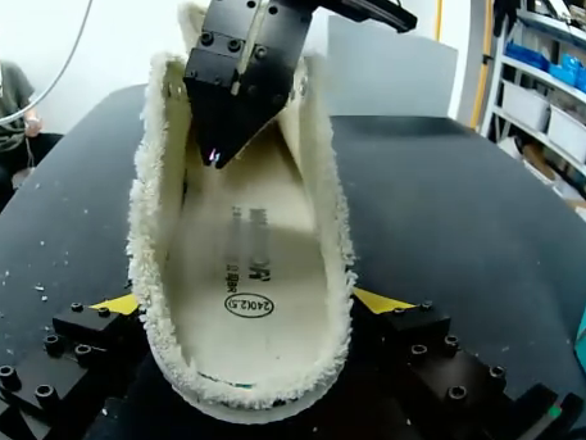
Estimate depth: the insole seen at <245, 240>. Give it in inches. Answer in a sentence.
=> The distance from the camera to the insole seen at <245, 240> is 4.8 in.
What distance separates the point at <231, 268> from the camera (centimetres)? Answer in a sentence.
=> The depth of the point at <231, 268> is 10.8 cm.
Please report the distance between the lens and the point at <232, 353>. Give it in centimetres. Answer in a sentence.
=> The range from the camera to the point at <232, 353> is 7.5 cm.
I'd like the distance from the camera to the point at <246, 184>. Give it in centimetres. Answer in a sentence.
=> The z-distance from the camera to the point at <246, 184> is 15.2 cm.
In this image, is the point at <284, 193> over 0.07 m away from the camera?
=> Yes
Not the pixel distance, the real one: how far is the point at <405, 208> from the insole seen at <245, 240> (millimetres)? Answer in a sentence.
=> The point at <405, 208> and the insole seen at <245, 240> are 133 mm apart.
